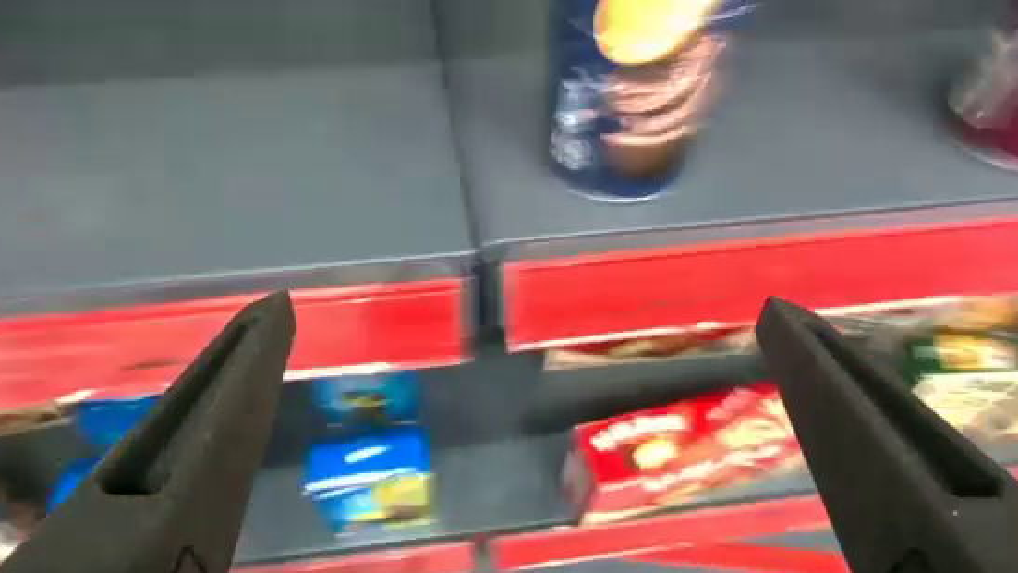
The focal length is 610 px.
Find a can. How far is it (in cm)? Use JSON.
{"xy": [640, 48], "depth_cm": 21.5}
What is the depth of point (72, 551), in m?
0.068
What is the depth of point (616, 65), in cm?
22.1
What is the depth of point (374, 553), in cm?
59.7
